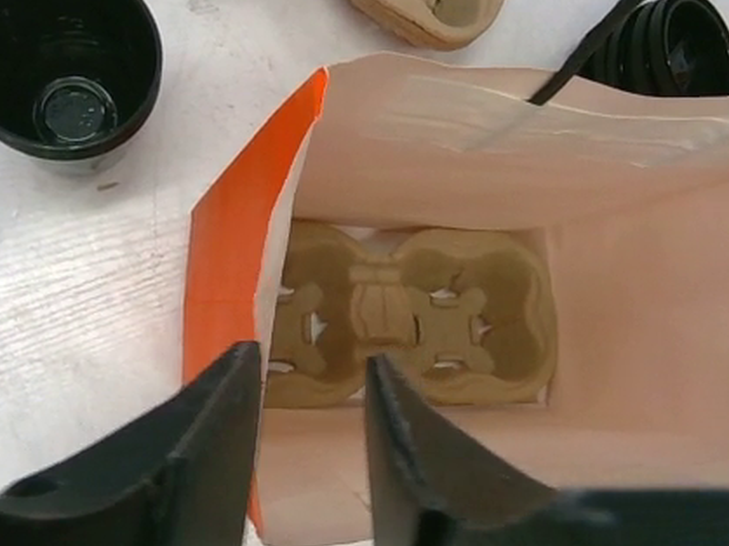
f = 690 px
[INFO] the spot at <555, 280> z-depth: 41.8 cm.
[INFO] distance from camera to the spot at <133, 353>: 39.1 cm.
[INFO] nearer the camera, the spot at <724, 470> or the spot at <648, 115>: The spot at <648, 115>.
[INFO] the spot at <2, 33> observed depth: 31.2 cm.
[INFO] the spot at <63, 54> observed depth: 36.0 cm.
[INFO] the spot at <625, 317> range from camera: 35.1 cm.
